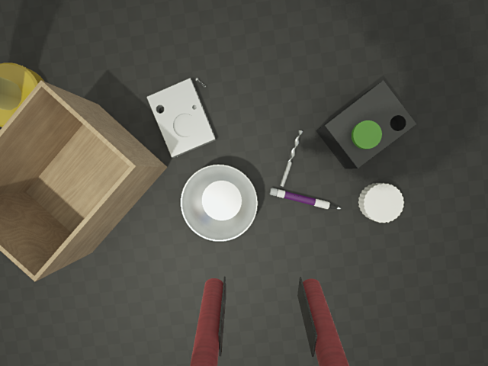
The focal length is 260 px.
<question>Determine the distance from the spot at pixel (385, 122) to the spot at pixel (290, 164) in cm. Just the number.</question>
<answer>13</answer>
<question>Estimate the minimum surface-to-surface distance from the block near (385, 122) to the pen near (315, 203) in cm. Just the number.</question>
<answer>5</answer>
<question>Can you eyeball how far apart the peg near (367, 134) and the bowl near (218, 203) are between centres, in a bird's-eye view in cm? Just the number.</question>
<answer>20</answer>
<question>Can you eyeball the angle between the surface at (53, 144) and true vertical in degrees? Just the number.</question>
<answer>0</answer>
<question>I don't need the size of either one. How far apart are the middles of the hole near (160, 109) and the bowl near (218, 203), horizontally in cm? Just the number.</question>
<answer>15</answer>
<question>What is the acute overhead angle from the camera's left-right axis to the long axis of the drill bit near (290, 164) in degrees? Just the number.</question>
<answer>72</answer>
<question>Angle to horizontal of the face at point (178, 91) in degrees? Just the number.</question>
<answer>0</answer>
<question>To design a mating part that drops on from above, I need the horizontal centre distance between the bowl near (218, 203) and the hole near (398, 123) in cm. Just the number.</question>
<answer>24</answer>
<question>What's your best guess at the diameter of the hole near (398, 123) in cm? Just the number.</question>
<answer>2</answer>
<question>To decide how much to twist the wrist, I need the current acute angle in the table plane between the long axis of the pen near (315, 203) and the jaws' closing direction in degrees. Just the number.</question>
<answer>14</answer>
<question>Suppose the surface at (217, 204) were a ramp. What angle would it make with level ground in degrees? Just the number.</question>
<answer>0</answer>
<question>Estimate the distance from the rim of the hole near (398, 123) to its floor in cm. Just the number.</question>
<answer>2</answer>
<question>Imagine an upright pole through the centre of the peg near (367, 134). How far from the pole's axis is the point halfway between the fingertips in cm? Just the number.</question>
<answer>17</answer>
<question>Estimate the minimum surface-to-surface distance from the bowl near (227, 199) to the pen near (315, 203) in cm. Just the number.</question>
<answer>3</answer>
